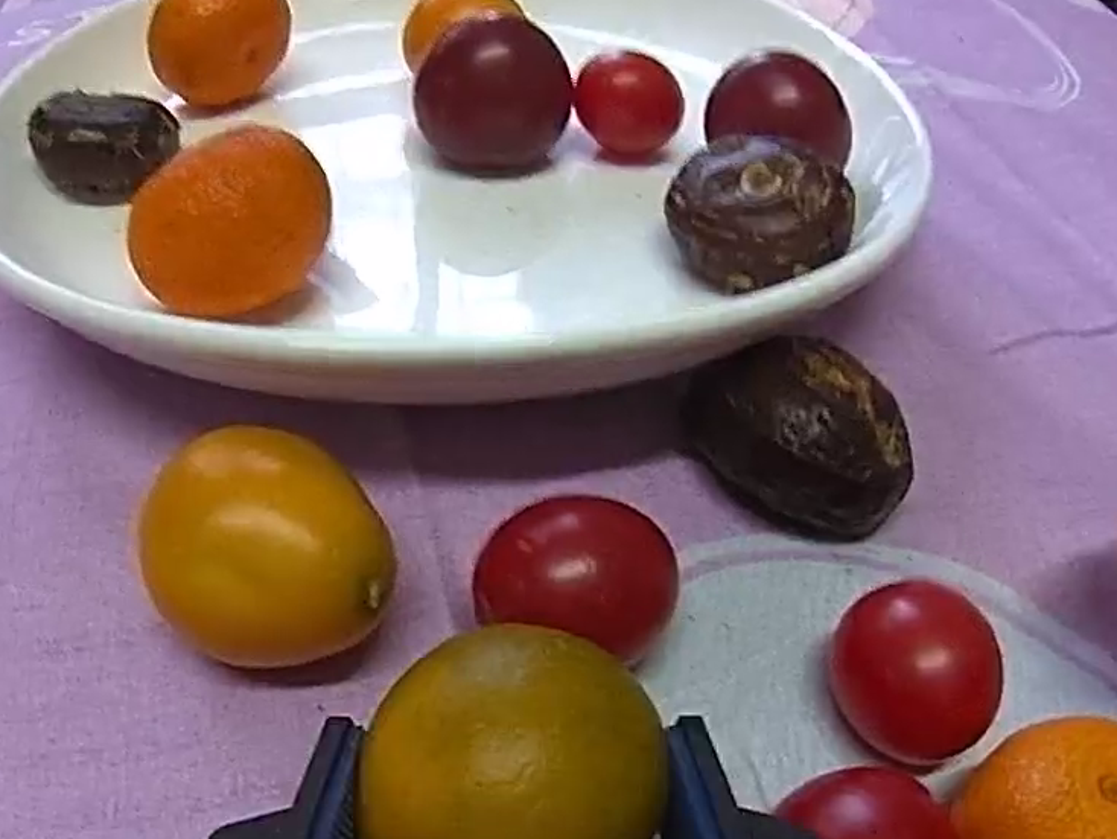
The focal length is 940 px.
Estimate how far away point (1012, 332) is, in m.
0.221
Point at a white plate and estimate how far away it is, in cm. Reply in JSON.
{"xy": [373, 344], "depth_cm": 14.2}
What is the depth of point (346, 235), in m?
0.214
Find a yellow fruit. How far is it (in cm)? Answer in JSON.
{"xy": [262, 545], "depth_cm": 13.1}
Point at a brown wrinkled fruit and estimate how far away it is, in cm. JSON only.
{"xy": [802, 436], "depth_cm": 16.1}
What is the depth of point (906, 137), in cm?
21.2
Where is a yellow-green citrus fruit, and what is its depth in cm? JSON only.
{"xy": [513, 774], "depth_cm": 10.1}
